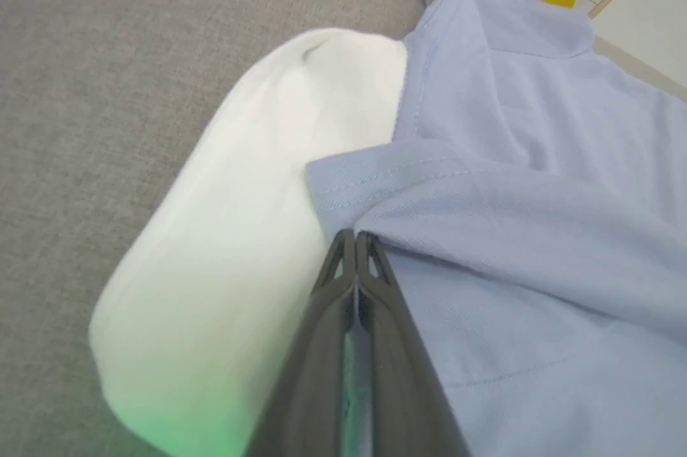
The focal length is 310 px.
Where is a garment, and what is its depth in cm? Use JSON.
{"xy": [203, 299], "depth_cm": 10.0}
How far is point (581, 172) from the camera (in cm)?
16.7
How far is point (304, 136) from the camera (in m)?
0.126
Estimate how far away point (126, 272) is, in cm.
9.5
